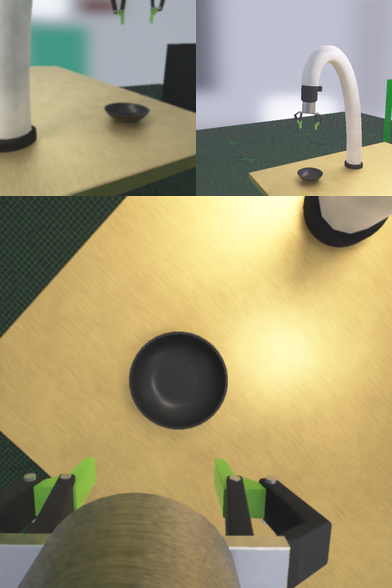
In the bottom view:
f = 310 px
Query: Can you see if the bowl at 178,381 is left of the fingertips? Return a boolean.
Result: false
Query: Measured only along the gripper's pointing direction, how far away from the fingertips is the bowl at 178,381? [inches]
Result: That'd be 9.0 in.
